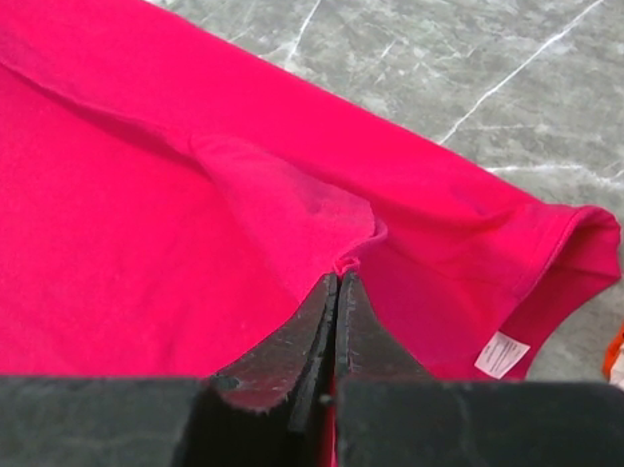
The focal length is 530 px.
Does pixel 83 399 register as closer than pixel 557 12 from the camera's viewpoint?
Yes

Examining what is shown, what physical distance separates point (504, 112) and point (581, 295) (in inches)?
5.07

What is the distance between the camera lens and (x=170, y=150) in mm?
377

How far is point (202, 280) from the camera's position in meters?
0.356

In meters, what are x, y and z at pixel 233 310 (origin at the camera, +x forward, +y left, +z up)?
(0.348, 0.050, -0.050)

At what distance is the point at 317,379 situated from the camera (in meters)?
0.078

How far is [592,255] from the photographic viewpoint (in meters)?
0.304

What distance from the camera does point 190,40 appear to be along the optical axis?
1.294ft

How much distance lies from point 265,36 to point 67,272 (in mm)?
218

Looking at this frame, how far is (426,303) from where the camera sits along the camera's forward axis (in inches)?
12.51

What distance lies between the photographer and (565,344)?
305 mm

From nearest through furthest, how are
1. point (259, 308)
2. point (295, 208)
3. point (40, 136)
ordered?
point (295, 208), point (259, 308), point (40, 136)

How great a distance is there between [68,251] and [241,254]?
4.88 inches

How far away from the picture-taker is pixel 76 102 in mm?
389

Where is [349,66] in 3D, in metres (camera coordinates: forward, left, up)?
(0.369, -0.027, 0.119)

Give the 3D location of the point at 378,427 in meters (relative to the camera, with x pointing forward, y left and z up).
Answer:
(0.032, -0.004, -0.012)

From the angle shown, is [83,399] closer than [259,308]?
Yes

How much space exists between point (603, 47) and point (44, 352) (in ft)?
1.408

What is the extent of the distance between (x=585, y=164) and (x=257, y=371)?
31.0 centimetres

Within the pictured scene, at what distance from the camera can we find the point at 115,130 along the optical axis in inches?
15.39

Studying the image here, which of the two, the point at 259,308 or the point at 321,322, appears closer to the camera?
the point at 321,322

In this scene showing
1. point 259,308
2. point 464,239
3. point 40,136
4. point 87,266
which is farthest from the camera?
point 40,136

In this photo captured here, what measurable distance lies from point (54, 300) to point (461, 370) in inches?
10.81
